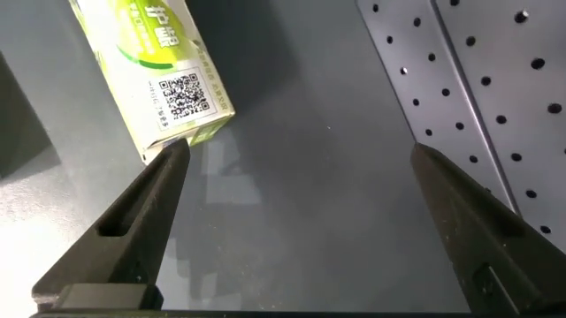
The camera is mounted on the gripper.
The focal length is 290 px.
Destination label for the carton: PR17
Which of the two, the green box @ (155,71) or the spot at pixel (505,47), is further from the camera? Use a full sentence.
Between the green box @ (155,71) and the spot at pixel (505,47), the one lying at greater depth is the spot at pixel (505,47).
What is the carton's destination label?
The carton's destination label is PR17.
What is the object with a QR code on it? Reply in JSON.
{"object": "box"}
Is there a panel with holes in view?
Yes, there is a panel with holes at the upper right.
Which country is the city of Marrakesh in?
Morocco
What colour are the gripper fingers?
The gripper fingers are black.
